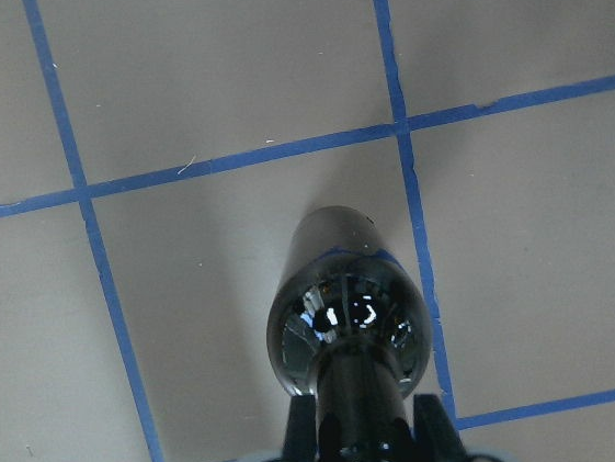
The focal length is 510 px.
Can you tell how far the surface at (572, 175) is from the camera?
roughly 36.4 cm
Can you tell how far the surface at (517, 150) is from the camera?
roughly 36.4 cm
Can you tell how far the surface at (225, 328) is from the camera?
roughly 39.9 cm
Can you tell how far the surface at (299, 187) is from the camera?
roughly 37.7 cm
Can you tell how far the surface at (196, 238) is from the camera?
roughly 38.7 cm
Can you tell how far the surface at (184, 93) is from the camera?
roughly 37.0 cm
